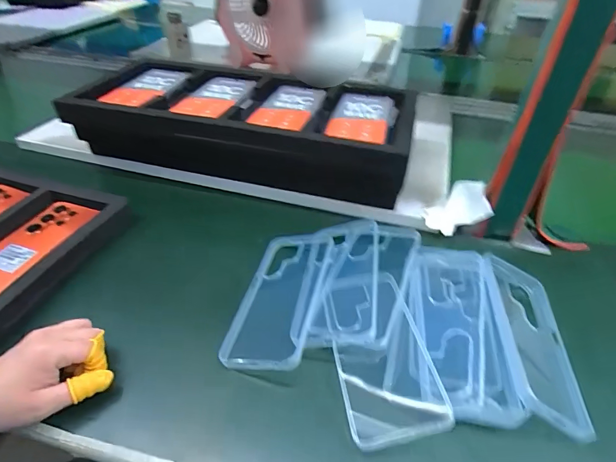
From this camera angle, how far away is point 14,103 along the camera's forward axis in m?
1.11

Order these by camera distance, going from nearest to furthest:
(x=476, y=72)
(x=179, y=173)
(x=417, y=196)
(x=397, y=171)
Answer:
(x=397, y=171) < (x=417, y=196) < (x=179, y=173) < (x=476, y=72)

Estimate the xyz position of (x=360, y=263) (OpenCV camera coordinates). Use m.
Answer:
(0.060, 0.037, 0.442)

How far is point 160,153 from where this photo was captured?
56.4 cm

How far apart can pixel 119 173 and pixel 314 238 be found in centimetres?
34.6

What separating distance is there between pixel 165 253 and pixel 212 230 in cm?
6.7

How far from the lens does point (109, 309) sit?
17.42 inches

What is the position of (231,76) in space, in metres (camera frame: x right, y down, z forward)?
(-0.129, -0.259, 0.650)

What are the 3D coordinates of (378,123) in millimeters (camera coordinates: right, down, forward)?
(95, -145, 523)

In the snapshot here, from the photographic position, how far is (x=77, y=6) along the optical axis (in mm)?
1413

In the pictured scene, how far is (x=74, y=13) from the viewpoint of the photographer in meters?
1.40

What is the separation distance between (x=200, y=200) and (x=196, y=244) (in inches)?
3.01

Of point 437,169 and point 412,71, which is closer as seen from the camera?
point 437,169

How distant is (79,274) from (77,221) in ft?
0.28

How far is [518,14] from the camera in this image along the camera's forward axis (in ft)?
6.15

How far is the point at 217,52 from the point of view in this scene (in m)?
1.08

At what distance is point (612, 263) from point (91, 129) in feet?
2.33

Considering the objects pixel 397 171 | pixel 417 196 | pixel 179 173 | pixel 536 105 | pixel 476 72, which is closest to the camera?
pixel 536 105

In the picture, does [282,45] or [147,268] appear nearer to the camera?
[147,268]

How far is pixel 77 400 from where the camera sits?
320 millimetres

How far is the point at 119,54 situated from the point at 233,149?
0.79 m

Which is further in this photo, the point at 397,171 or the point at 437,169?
the point at 437,169

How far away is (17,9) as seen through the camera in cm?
134.4
